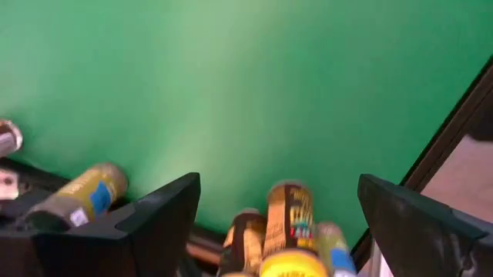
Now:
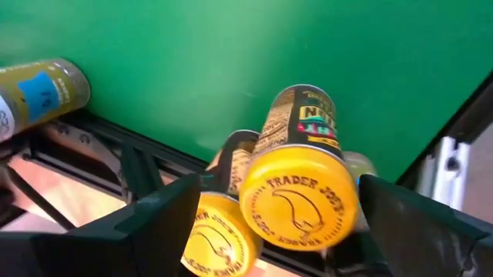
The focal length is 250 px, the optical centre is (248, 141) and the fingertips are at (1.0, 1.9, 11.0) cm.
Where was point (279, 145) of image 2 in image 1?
[281, 250]
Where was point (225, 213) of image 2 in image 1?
out of view
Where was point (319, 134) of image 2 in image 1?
[304, 237]
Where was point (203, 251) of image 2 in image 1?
out of view
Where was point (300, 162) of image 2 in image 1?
[295, 267]
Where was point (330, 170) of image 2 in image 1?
[313, 272]
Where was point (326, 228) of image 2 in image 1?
out of view
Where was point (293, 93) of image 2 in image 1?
[284, 193]
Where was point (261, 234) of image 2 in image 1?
out of view
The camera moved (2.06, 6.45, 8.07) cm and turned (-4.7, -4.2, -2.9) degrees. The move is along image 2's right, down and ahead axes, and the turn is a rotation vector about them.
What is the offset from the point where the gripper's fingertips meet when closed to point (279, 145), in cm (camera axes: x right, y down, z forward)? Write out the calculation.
Same point in image 1: (281, 250)
Lens distortion: small
With the camera's turn undone = (281, 250) rotated by (4.7, 4.2, 2.9) degrees = (294, 229)
Disparity in y = 229 - 145 = 84 px
Pixels from centre = 229 - 141 = 88 px
Depth = (focal length · move down - pixels from centre · move ahead) / disparity = (250 · 6.45 - 88 · 8.07) / 84 = (1612.5 - 710.16) / 84 = 902.34 / 84 = 10.7 cm
Right of the camera = (x - centre x) · depth / focal length = (279 - 248) · 10.7 / 250 = 1.3 cm
Down from the camera = (y - centre y) · depth / focal length = (145 - 141) · 10.7 / 250 = 0.2 cm
Offset = (right, down, depth) - fingertips = (1.3, 0.2, 10.7) - (1.0, 1.9, 11.0) = (0.3, -1.7, -0.3) cm
Between the fingers? maybe
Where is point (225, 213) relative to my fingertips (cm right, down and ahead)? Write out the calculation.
Same point in image 1: out of view, so can't triangulate
Depth ≈ 12.2 cm
Right of the camera = (x - centre x) · depth / focal length = (225 - 248) · 12.2 / 250 = -1.1 cm
Down from the camera = (y - centre y) · depth / focal length = (213 - 141) · 12.2 / 250 = 3.5 cm
Offset = (right, down, depth) - fingertips = (-1.1, 3.5, 12.2) - (1.0, 1.9, 11.0) = (-2.1, 1.6, 1.2) cm
Between the fingers? no
